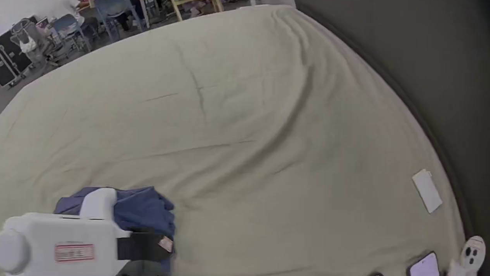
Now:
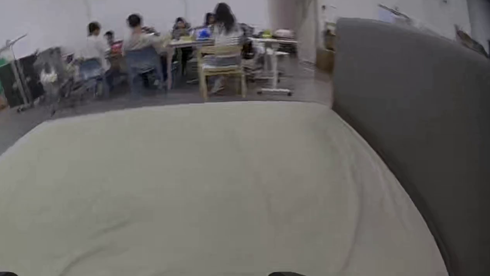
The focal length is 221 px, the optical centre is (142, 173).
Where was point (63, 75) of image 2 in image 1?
[42, 40]
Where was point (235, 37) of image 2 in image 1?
out of view
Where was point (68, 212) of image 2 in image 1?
[38, 146]
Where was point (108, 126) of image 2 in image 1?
[75, 71]
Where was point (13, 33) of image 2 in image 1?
out of view
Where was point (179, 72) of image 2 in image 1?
[157, 9]
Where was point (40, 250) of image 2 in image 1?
[18, 179]
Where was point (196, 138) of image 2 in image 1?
[144, 58]
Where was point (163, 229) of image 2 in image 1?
[102, 135]
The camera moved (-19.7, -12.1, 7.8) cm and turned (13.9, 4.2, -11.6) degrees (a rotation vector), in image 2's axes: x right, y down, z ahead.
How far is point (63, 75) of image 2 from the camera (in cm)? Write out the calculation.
Match in image 1: (42, 40)
Lens distortion: too large to triangulate
Depth by eye ≈ 354.9 cm
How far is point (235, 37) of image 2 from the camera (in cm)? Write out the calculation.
Match in image 1: out of view, so can't triangulate
Depth by eye ≈ 212.6 cm
